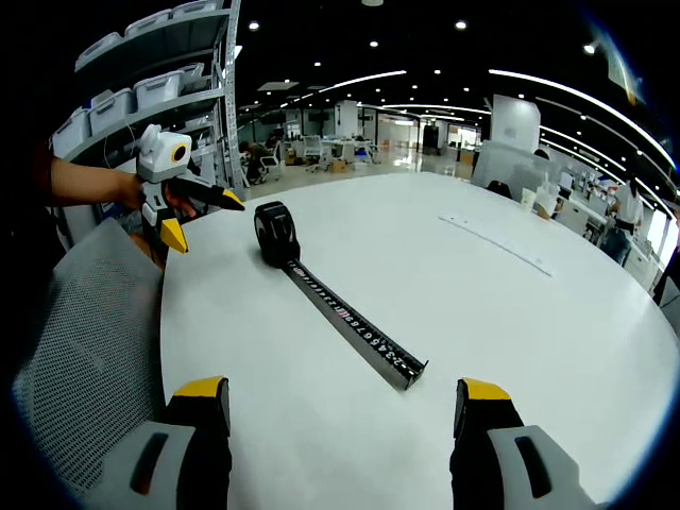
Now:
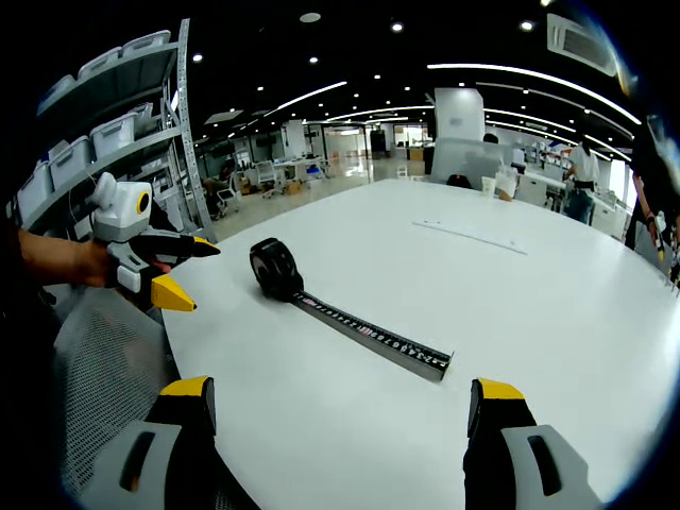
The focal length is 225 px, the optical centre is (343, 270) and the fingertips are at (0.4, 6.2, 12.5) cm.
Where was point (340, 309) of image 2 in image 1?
[325, 285]
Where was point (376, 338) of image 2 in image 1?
[350, 323]
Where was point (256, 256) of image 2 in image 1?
[258, 217]
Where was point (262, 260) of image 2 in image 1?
[262, 222]
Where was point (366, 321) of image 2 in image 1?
[346, 303]
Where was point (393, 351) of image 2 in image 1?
[363, 342]
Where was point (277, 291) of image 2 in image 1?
[273, 256]
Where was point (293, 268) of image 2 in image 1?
[292, 234]
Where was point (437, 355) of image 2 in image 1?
[409, 360]
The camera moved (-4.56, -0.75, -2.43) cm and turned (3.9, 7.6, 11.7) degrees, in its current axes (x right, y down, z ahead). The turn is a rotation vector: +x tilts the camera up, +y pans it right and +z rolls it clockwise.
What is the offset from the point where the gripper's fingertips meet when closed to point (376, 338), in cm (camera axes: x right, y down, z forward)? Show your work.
Match in image 1: (350, 323)
Lens distortion: small
Without the rotation = (350, 323) rotated by (-3.9, -7.6, -11.7) degrees = (333, 340)
Parallax in x = 333 − 376 = -43 px
Pixels from centre = 333 − 343 = -10 px
Depth = (focal length × move right − pixels from centre × move ahead) ÷ parallax = (225 × (-4.56) − (-10) × (-2.43)) ÷ (-43) = (-1026 − 24.3) ÷ (-43) = -1050.3 ÷ (-43) = 24.4 cm
Right of the camera ≈ 3.8 cm
Down from the camera ≈ 7.7 cm
From the fingertips = (right, down, depth) − fingertips = (3.8, 7.7, 24.4) − (0.4, 6.2, 12.5) = (3.4, 1.5, 11.9) cm
Would the fingertips close on that exact spot? no
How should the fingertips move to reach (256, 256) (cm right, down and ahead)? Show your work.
Match in image 1: (258, 217)
Lens distortion: small
Without the rotation = (258, 217) rotated by (-3.9, -7.6, -11.7) degrees = (215, 252)
Parallax in x = 215 − 256 = -41 px
Pixels from centre = 215 − 343 = -128 px
Depth = (focal length × move right − pixels from centre × move ahead) ÷ parallax = (225 × (-4.56) − (-128) × (-2.43)) ÷ (-41) = (-1026 − 311.04) ÷ (-41) = -1337.04 ÷ (-41) = 32.6 cm
Right of the camera ≈ -13.2 cm
Down from the camera ≈ -2.1 cm
From the fingertips = (right, down, depth) − fingertips = (-13.2, -2.1, 32.6) − (0.4, 6.2, 12.5) = (-13.6, -8.3, 20.1) cm
Would the fingertips close on that exact spot? no
